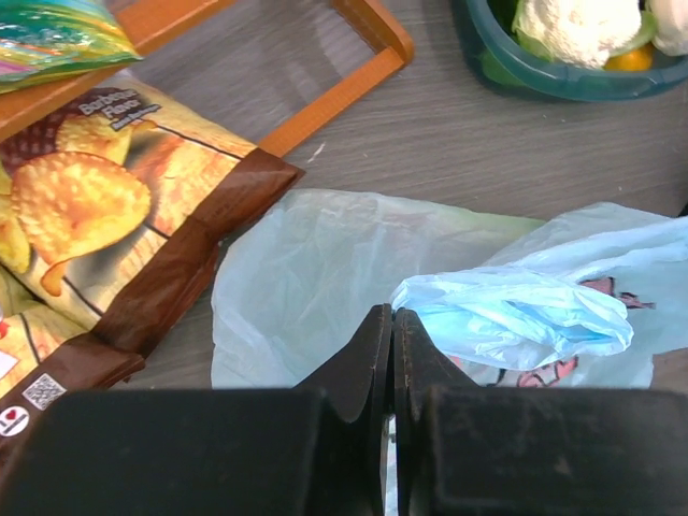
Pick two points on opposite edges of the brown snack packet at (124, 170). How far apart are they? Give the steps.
Physical span ≈ 14.1 cm
Edge pixels: (26, 285), (180, 105)
Span in pixels = √((180 − 26)² + (285 − 105)²) = 237 px
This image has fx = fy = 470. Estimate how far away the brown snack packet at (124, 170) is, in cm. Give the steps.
Depth = focal length × physical span ÷ span in pixels = 470 × 14.1 ÷ 237 = 28.0 cm
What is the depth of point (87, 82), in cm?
20.9
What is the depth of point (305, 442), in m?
0.034
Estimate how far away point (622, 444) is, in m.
0.032
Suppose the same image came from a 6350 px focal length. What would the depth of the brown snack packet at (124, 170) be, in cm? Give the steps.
Depth = focal length × physical span ÷ span in pixels = 6350 × 14.1 ÷ 237 = 377.8 cm
